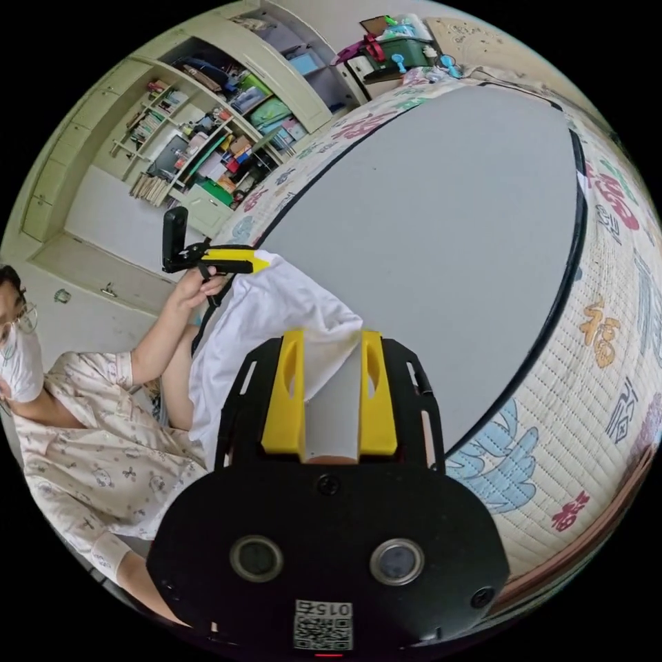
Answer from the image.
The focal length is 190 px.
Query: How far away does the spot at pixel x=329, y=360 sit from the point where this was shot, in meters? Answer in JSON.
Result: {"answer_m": 0.225}
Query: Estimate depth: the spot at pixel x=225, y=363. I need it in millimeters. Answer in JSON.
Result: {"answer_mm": 335}
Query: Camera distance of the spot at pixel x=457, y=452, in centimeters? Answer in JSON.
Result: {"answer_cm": 14.9}
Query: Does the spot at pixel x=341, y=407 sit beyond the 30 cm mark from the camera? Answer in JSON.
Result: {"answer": false}
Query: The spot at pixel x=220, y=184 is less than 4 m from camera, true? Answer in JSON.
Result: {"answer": true}
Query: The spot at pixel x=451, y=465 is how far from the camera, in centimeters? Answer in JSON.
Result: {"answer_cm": 14.8}
